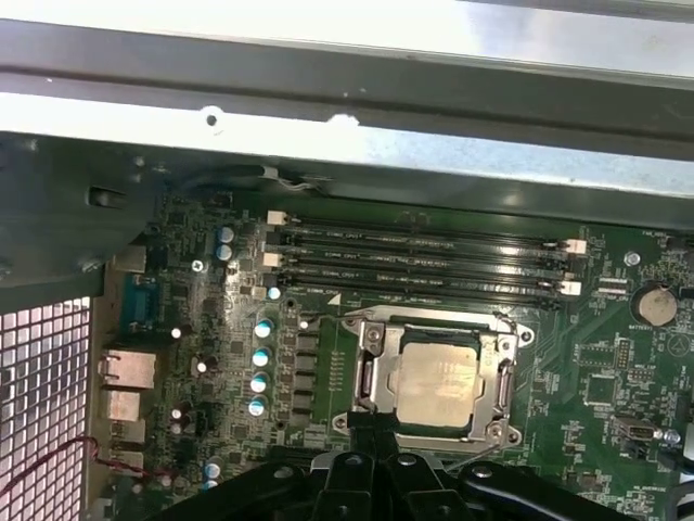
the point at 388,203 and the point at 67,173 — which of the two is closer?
the point at 67,173

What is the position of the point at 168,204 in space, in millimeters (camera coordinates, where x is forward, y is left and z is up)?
(226, 94, 32)

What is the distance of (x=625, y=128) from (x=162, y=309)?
0.218 metres

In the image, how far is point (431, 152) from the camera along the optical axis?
7.6 cm

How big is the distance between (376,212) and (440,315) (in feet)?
0.211

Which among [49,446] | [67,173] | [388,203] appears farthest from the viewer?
[388,203]

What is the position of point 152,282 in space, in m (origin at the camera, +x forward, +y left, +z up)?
(0.226, 0.103, -0.009)

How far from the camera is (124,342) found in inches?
8.21

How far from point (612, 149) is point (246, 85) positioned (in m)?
0.066

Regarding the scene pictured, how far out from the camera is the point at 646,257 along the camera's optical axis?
23.0cm

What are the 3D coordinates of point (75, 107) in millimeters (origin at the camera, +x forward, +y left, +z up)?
(75, 48, 28)

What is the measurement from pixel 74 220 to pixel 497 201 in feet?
0.547

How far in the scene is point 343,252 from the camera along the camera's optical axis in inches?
8.92

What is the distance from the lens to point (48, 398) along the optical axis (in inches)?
6.55

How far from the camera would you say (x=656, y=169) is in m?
0.077

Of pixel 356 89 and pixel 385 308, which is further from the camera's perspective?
pixel 385 308

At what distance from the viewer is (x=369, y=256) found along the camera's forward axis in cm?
22.7

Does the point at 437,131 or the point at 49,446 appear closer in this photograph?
the point at 437,131

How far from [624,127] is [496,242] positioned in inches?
6.07

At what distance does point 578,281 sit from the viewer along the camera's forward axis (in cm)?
23.1

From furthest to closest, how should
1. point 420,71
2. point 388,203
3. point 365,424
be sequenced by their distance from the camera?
1. point 388,203
2. point 365,424
3. point 420,71

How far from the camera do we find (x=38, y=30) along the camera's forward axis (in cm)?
7.3

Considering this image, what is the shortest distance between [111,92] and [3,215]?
0.183 feet
